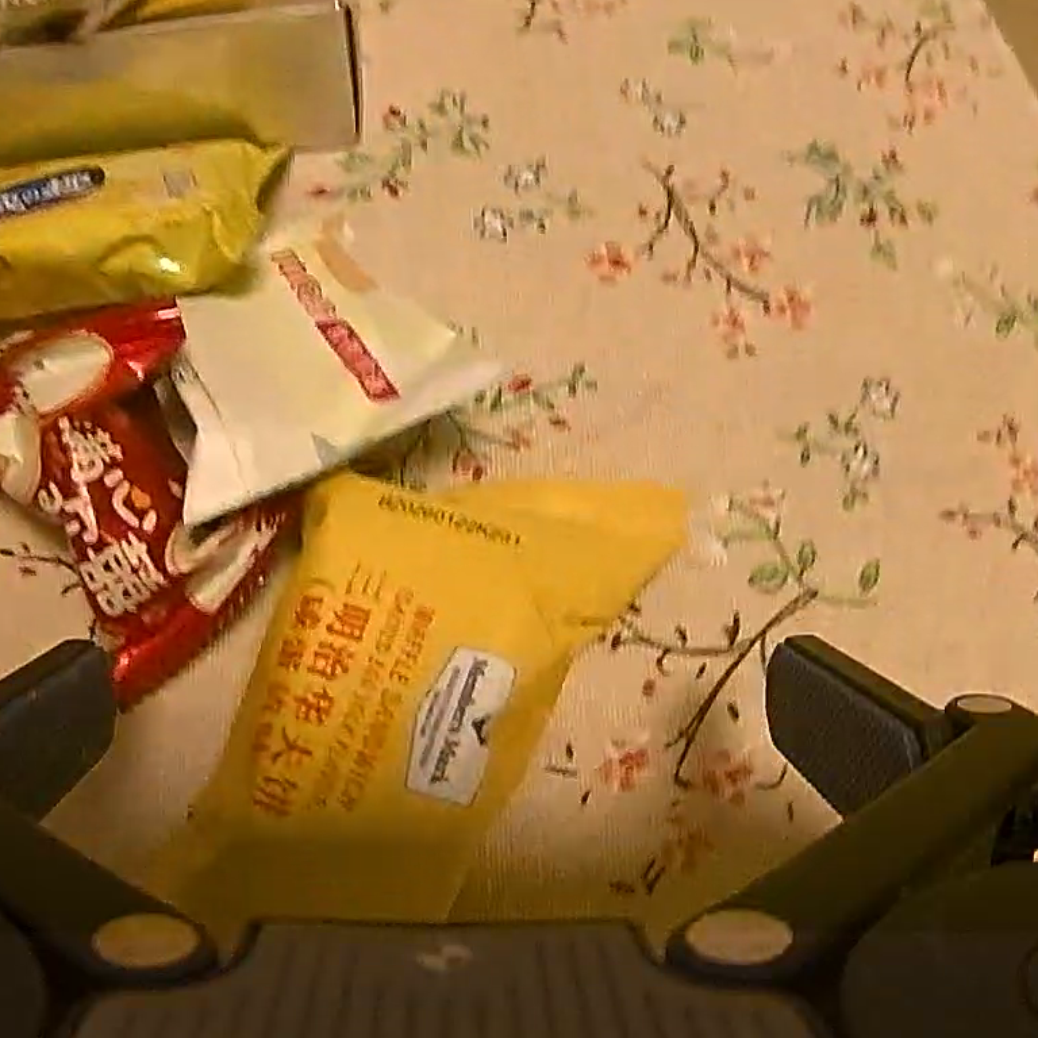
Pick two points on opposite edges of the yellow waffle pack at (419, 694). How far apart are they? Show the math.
True size ≈ 4.7 cm
Edges: (274, 603), (528, 763)
Size in the image = √((528 - 274)² + (763 - 603)²) = 300 px
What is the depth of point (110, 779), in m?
0.18
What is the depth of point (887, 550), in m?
0.20
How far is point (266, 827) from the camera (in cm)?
13.1
